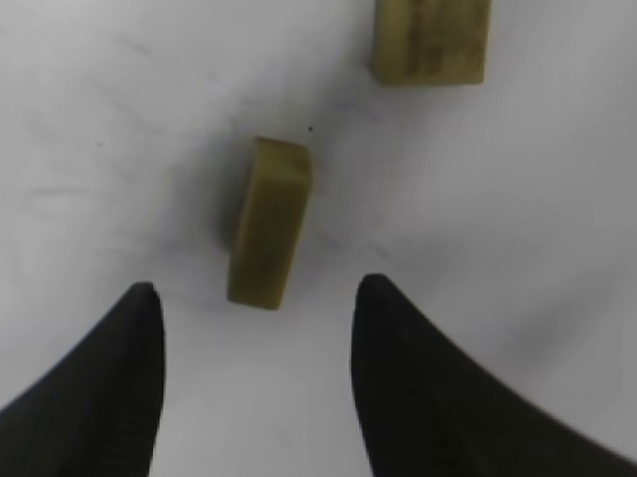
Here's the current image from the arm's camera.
[request] 4 cm forward along the gripper axis — would that still leave it short of the small olive-tan eraser? Return a boolean.
[reply] False
